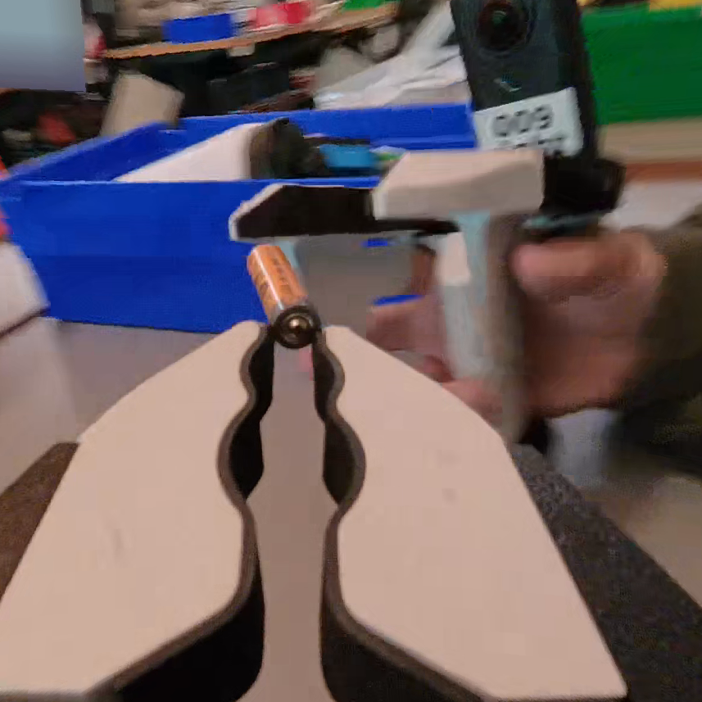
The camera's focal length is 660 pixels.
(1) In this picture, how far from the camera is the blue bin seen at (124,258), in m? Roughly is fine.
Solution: 0.41
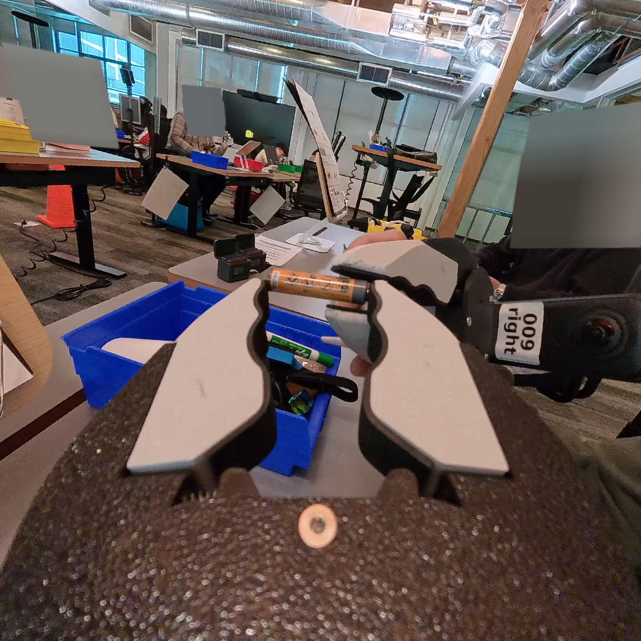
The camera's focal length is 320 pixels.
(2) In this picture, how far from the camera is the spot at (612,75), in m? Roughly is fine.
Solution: 3.53
